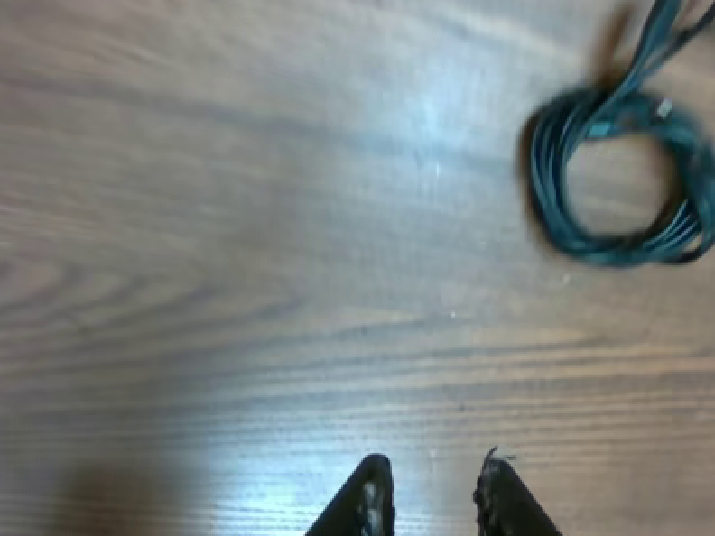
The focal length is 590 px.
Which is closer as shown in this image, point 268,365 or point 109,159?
point 109,159

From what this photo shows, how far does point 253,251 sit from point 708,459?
0.31 meters

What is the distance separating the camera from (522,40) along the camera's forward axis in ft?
1.00

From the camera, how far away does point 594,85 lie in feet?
1.02

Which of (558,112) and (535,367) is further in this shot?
(535,367)

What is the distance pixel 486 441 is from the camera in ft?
1.11

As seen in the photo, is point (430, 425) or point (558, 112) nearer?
point (558, 112)

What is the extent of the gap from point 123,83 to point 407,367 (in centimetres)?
20.2

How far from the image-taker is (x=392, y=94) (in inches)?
12.06

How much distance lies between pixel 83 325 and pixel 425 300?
0.572 ft

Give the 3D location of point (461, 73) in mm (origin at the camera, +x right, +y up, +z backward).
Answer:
(55, 103, -306)

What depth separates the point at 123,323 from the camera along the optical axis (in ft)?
1.04

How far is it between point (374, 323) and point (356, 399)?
44mm

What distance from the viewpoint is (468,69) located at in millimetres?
306

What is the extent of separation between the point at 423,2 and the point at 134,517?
313 mm

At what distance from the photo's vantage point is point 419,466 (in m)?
0.34

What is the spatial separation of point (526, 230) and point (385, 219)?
3.13 inches

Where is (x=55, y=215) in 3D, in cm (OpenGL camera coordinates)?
(-14.5, 2.5, -30.7)

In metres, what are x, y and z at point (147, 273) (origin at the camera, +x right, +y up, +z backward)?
(-0.104, -0.003, -0.314)

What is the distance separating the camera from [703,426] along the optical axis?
1.144ft

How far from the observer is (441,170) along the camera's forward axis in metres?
0.31
